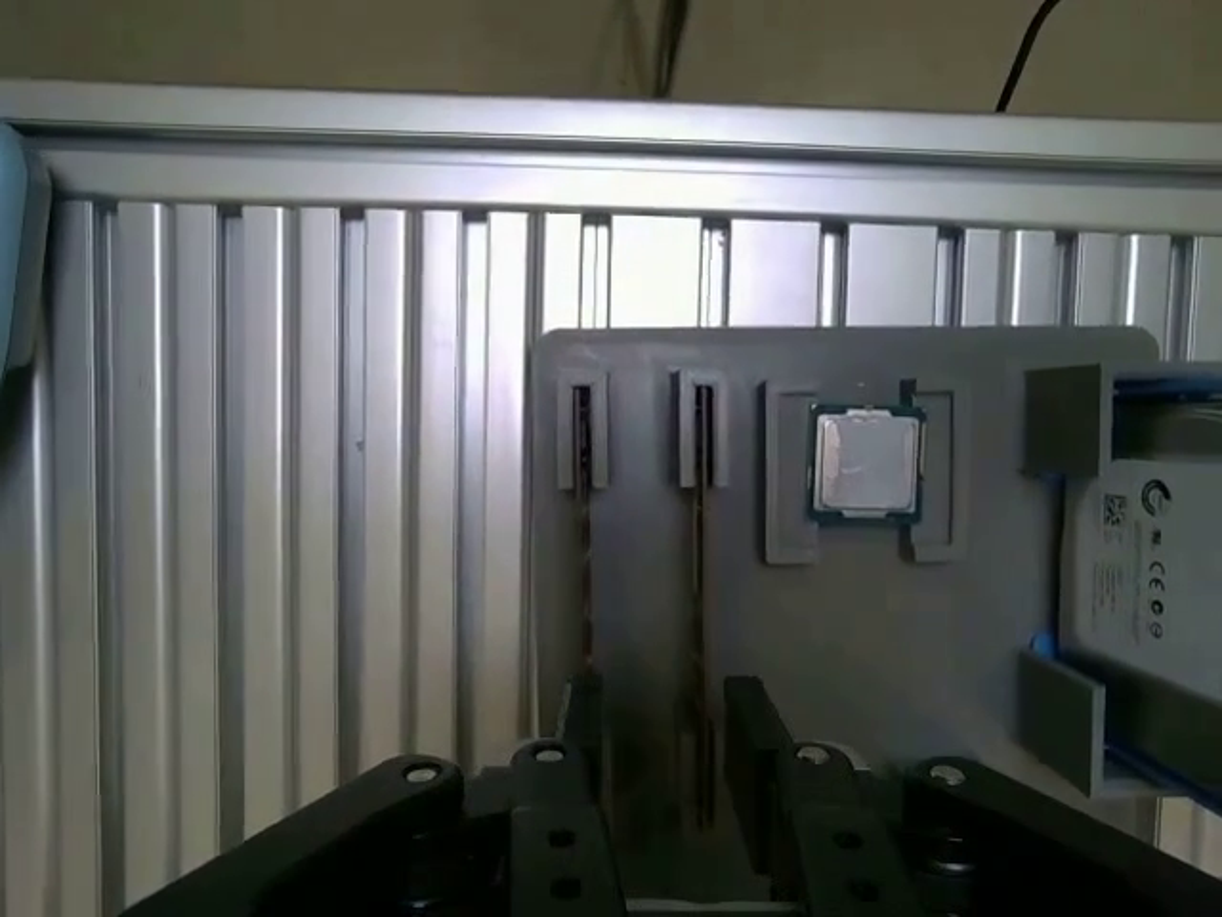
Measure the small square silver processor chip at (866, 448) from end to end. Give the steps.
True size: about 3.4 cm
Endpoints: (865, 517), (868, 409)
Size in pixels = sqrt((868 - 865)^2 + (517 - 409)^2) = 108 px
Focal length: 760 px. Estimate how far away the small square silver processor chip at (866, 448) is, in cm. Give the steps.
Distance from the camera = focal length * true size / size in pixels = 760 * 3.4 / 108 = 23.9 cm
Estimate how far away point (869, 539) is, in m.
0.245
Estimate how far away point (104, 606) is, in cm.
24.6
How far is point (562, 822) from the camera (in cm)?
9.1
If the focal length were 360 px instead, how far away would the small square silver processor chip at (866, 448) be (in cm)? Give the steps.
Distance from the camera = focal length * true size / size in pixels = 360 * 3.4 / 108 = 11.3 cm
